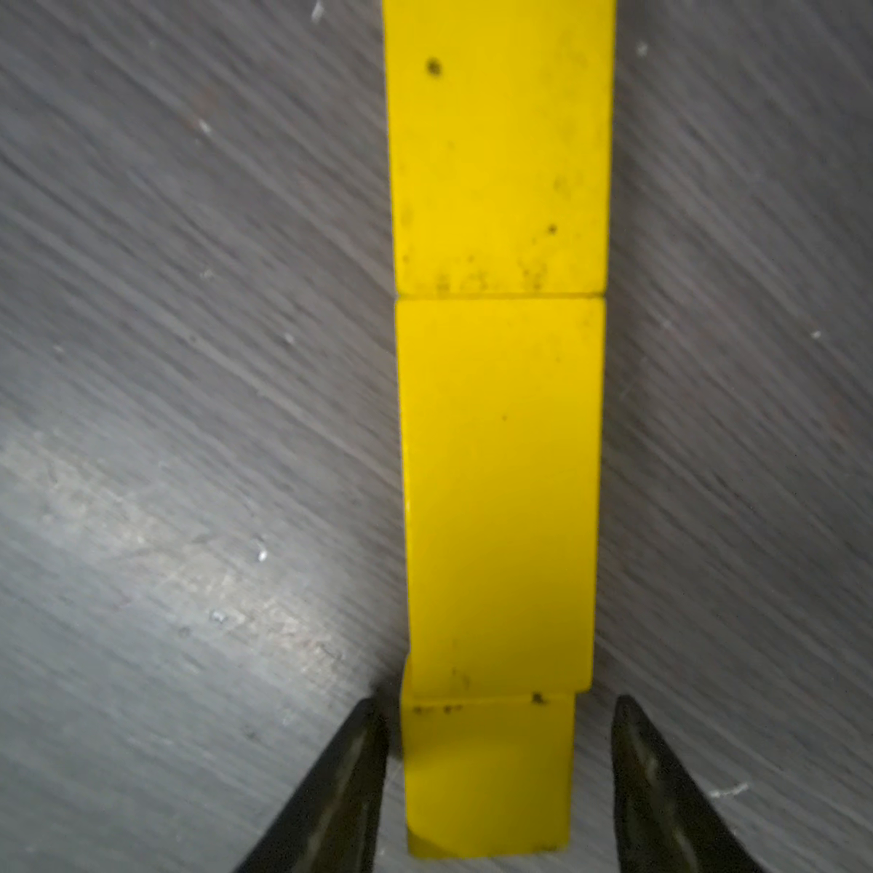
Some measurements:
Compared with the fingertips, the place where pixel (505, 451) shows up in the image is higher.
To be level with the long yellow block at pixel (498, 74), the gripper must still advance 1.4 centimeters.
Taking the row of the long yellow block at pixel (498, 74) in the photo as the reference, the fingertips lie below it.
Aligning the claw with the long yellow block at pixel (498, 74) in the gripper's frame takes 0.2 centimeters to the left and 9.9 centimeters up.
